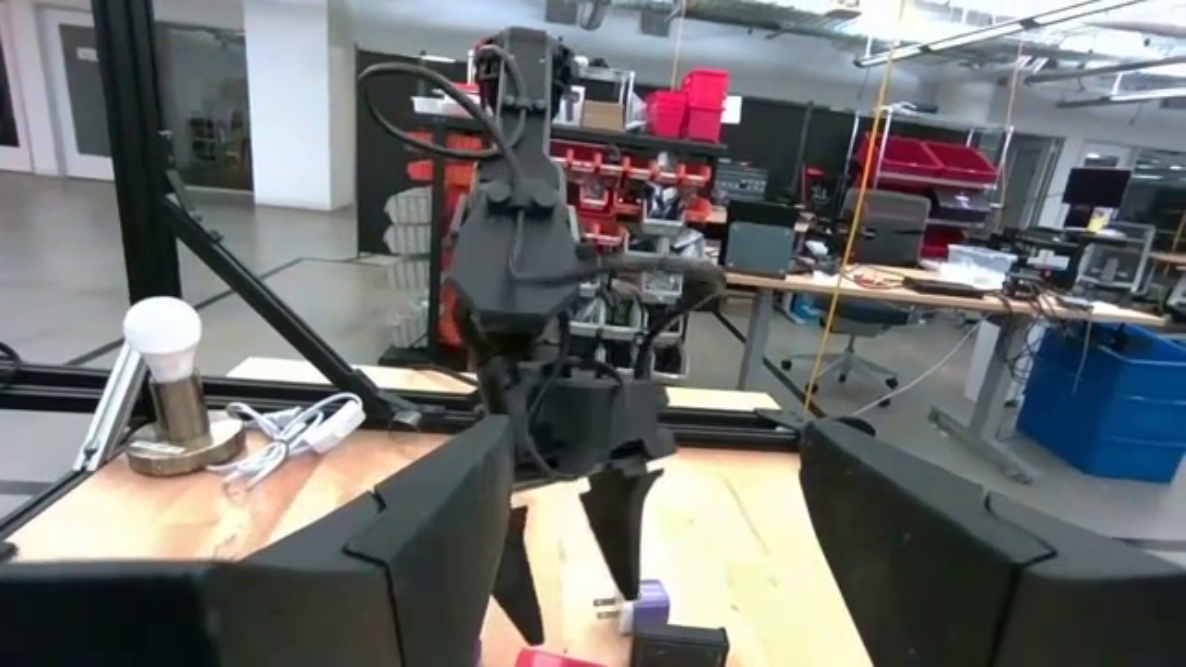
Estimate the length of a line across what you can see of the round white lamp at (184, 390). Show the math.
True size ≈ 16.0 cm
Endpoints: (181, 300), (187, 474)
Size in pixels = √((187 − 181)² + (474 − 300)²) = 174 px
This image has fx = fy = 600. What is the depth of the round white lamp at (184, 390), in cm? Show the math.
Depth = focal length × true size ÷ size in pixels = 600 × 16.0 ÷ 174 = 55.2 cm
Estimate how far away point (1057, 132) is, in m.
5.01
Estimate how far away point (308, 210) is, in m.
5.21
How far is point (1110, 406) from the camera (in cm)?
260.3
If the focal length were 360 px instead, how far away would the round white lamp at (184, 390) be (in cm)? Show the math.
Depth = focal length × true size ÷ size in pixels = 360 × 16.0 ÷ 174 = 33.1 cm
